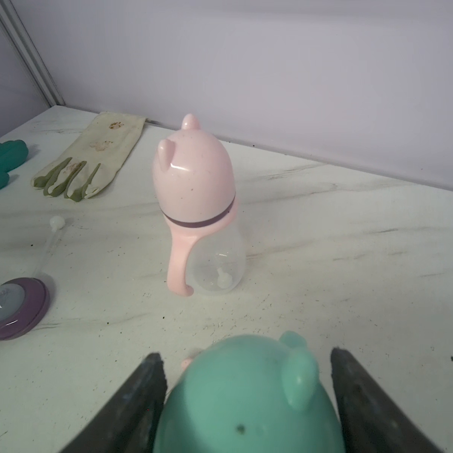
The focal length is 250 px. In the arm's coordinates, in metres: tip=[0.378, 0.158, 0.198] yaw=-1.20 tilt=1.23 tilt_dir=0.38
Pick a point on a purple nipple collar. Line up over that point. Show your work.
Purple nipple collar: at (13, 308)
Where the gripper would land: (247, 366)
Gap right in the picture ≈ -0.265 m
Gap up in the picture ≈ 0.098 m
Picture right, in the arm's axes = (cos(yaw), sin(yaw)) = (cos(-1.20), sin(-1.20)) = (0.362, -0.932)
Picture up, in the arm's axes = (-sin(yaw), cos(yaw)) = (0.932, 0.362)
Move = gap right * picture right + gap up * picture up = -0.265 * (0.362, -0.932) + 0.098 * (0.932, 0.362) = (-0.005, 0.282) m
Goal = tip + move = (0.378, 0.158) + (-0.005, 0.282) = (0.373, 0.440) m
Distance to move = sqrt((-0.005)^2 + 0.282^2) = 0.282 m
Already lined up (within 0.02 m)? 0.282 >= 0.02, so no
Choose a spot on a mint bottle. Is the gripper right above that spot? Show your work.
Mint bottle: at (248, 400)
Where the gripper would land: (247, 366)
Gap right in the picture ≈ 0.001 m
Gap up in the picture ≈ -0.014 m
Picture right, in the arm's axes = (cos(yaw), sin(yaw)) = (cos(-1.20), sin(-1.20)) = (0.362, -0.932)
Picture up, in the arm's axes = (-sin(yaw), cos(yaw)) = (0.932, 0.362)
Move = gap right * picture right + gap up * picture up = 0.001 * (0.362, -0.932) + (-0.014) * (0.932, 0.362) = (-0.013, -0.006) m
Goal = tip + move = (0.378, 0.158) + (-0.013, -0.006) = (0.365, 0.152) m
Distance to move = sqrt((-0.013)^2 + (-0.006)^2) = 0.014 m
Lined up (within 0.02 m)? 0.014 < 0.02, so yes
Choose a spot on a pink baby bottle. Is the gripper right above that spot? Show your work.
Pink baby bottle: at (201, 211)
Where the gripper would land: (247, 366)
Gap right in the picture ≈ -0.038 m
Gap up in the picture ≈ 0.114 m
Picture right, in the arm's axes = (cos(yaw), sin(yaw)) = (cos(-1.20), sin(-1.20)) = (0.362, -0.932)
Picture up, in the arm's axes = (-sin(yaw), cos(yaw)) = (0.932, 0.362)
Move = gap right * picture right + gap up * picture up = -0.038 * (0.362, -0.932) + 0.114 * (0.932, 0.362) = (0.092, 0.077) m
Goal = tip + move = (0.378, 0.158) + (0.092, 0.077) = (0.470, 0.235) m
Distance to move = sqrt(0.092^2 + 0.077^2) = 0.120 m
Lined up (within 0.02 m)? 0.120 >= 0.02, so no
